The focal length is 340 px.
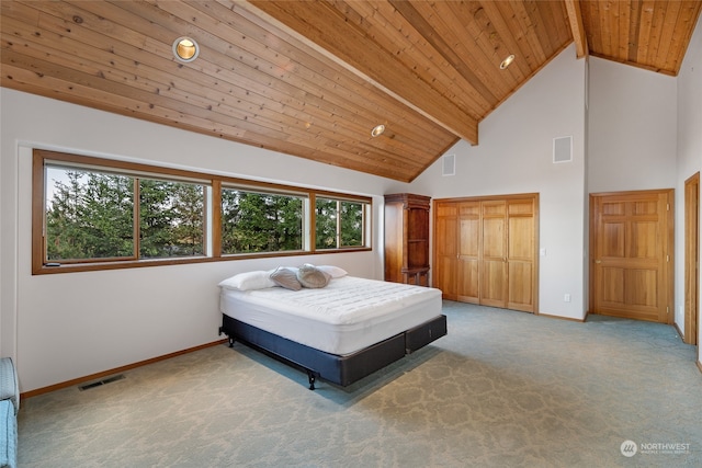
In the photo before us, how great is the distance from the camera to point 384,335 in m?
3.10

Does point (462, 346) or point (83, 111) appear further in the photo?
point (462, 346)

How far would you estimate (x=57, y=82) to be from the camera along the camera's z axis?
2648 mm

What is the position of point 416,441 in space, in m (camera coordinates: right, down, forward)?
(0.43, 1.37, 2.22)

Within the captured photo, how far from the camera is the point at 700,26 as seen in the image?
11.3 ft

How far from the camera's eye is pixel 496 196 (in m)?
5.90

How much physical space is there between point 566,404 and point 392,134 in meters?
4.01

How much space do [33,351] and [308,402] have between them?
234cm

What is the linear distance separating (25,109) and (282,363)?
3.09 metres

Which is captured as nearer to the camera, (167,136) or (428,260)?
(167,136)

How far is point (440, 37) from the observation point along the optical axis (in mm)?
3814

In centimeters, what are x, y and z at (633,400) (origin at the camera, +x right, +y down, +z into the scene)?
(228, 135, 272)

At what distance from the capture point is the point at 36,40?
7.67 ft

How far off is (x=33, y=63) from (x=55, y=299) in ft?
6.21

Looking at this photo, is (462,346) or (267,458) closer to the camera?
(267,458)

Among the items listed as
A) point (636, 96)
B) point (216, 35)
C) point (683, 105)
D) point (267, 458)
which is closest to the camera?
point (267, 458)

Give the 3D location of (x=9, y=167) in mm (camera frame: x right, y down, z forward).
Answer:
(-2646, -518, 2605)

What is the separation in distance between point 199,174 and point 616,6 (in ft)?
16.9

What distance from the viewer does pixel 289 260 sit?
4953 mm

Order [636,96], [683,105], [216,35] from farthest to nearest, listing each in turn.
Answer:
[636,96] > [683,105] > [216,35]

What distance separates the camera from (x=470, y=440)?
2.22 metres

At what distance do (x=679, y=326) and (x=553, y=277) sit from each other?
5.08 ft

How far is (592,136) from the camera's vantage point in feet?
17.7
